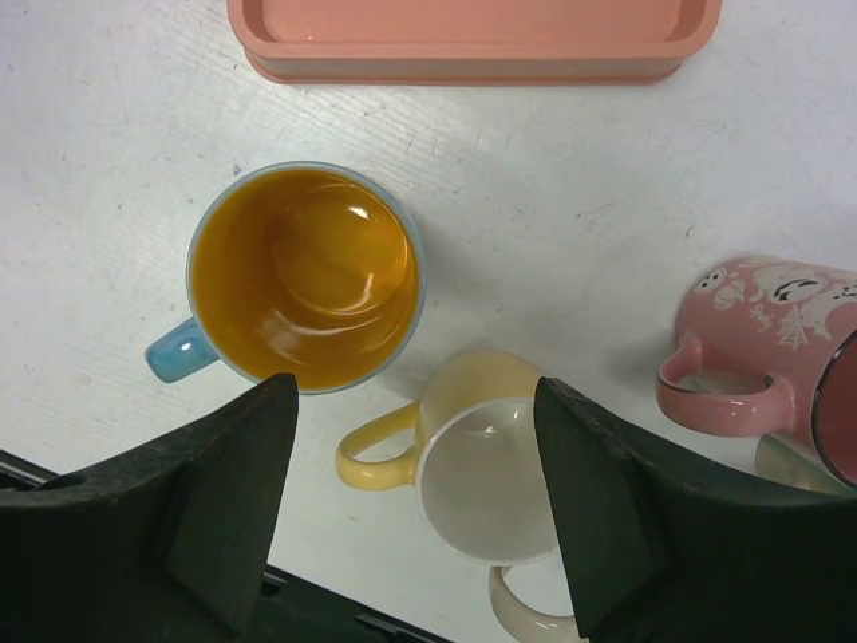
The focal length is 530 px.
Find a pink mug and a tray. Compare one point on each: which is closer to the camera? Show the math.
Pink mug: pixel (763, 342), depth ≈ 23.2 cm
Tray: pixel (469, 40), depth ≈ 26.1 cm
Depths: 23.2 < 26.1
Closer to the camera: pink mug
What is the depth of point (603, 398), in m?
0.324
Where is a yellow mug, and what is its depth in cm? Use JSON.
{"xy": [489, 456], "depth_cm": 30.5}
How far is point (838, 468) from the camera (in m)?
0.209
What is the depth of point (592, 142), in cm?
28.7
